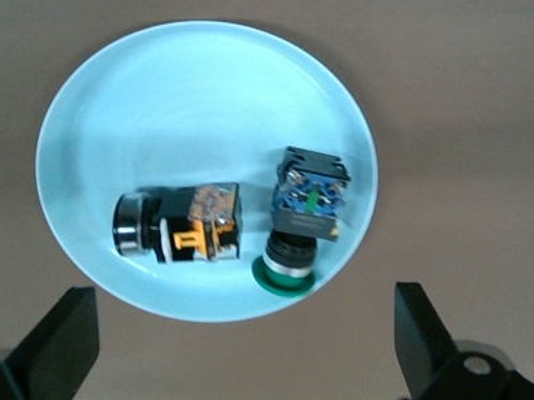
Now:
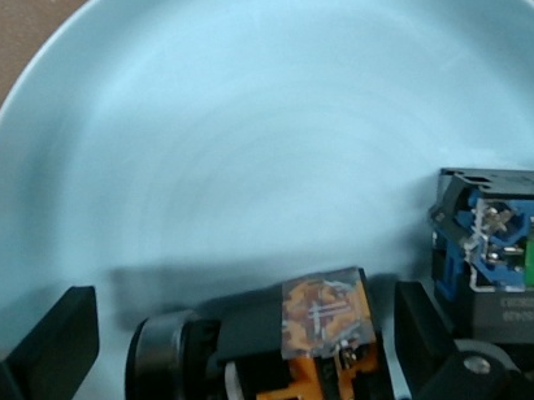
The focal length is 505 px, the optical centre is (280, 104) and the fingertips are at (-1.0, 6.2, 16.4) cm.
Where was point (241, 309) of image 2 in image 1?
[173, 195]
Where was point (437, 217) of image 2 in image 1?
[278, 170]
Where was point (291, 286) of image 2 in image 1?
[200, 188]
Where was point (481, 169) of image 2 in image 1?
[307, 150]
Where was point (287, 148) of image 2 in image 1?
[209, 121]
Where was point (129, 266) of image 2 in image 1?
[116, 168]
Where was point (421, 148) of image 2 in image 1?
[280, 134]
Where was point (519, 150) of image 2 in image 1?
[330, 143]
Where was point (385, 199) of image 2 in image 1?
[255, 156]
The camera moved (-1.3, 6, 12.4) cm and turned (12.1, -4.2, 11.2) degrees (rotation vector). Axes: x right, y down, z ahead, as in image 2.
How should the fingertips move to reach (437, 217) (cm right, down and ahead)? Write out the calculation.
Match in image 1: (278, 170)
Lens distortion: small
Corrected for the turn = (278, 170) rotated by (-12.1, 4.2, -11.2) degrees = (340, 278)
Shift in x = 340 - 437 = -97 px
Pixels from centre = 340 - 280 = 60 px
Depth = (focal length × move right - pixels from centre × move ahead) / shift = (505 × (-1.3) - 60 × 12.4) / (-97) = (-656.5 - 744) / (-97) = -1400.5 / (-97) = 14.4 cm
Right of the camera = (x - centre x) × depth / focal length = (437 - 280) × 14.4 / 505 = 4.5 cm
Down from the camera = (y - centre y) × depth / focal length = (217 - 104) × 14.4 / 505 = 3.2 cm
From the fingertips = (right, down, depth) - fingertips = (4.5, 3.2, 14.4) - (-1.0, 6.2, 16.4) = (5.5, -3.0, -2.0) cm
Would the fingertips close on that exact spot? no
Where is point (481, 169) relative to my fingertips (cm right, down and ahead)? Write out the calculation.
Match in image 1: (307, 150)
Lens distortion: small
Corrected for the turn = (307, 150) rotated by (-12.1, 4.2, -11.2) degrees = (366, 251)
Shift in x = 366 - 481 = -115 px
Pixels from centre = 366 - 280 = 86 px
Depth = (focal length × move right - pixels from centre × move ahead) / shift = (505 × (-1.3) - 86 × 12.4) / (-115) = (-656.5 - 1066.4) / (-115) = -1722.9 / (-115) = 15.0 cm
Right of the camera = (x - centre x) × depth / focal length = (481 - 280) × 15.0 / 505 = 6.0 cm
Down from the camera = (y - centre y) × depth / focal length = (169 - 104) × 15.0 / 505 = 1.9 cm
From the fingertips = (right, down, depth) - fingertips = (6.0, 1.9, 15.0) - (-1.0, 6.2, 16.4) = (7.0, -4.3, -1.4) cm
Would the fingertips close on that exact spot? no
